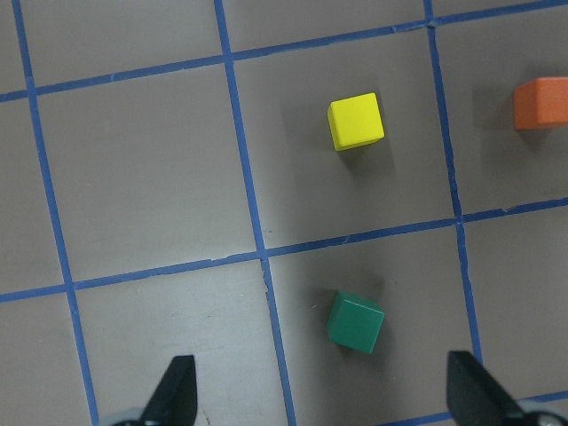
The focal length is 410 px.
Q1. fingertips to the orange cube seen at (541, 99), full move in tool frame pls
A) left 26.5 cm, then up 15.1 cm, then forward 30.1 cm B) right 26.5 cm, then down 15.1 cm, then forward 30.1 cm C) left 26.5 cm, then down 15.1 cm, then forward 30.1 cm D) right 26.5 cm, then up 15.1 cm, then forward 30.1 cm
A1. D

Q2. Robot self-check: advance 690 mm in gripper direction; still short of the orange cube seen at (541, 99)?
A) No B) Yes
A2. A

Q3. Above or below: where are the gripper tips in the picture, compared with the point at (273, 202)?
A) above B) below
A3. B

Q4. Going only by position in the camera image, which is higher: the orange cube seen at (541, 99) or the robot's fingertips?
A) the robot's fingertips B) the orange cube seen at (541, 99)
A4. B

